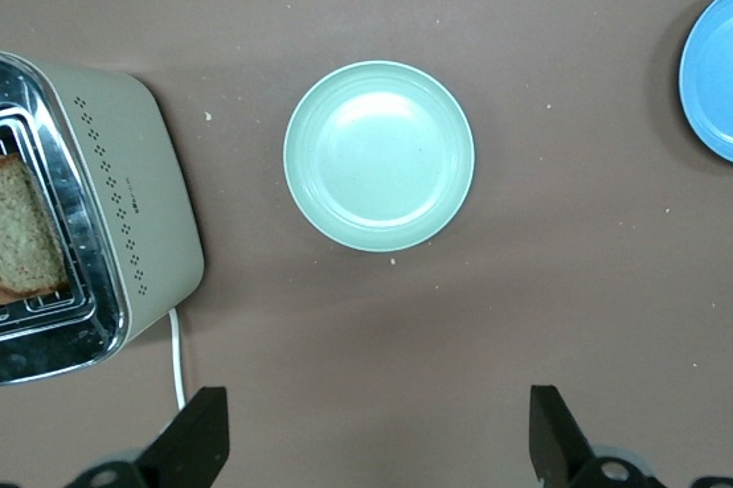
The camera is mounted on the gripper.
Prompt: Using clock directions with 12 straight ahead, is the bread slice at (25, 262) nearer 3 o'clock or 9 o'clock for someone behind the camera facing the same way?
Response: 9 o'clock

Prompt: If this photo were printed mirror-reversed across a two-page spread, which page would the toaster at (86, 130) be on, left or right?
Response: Right

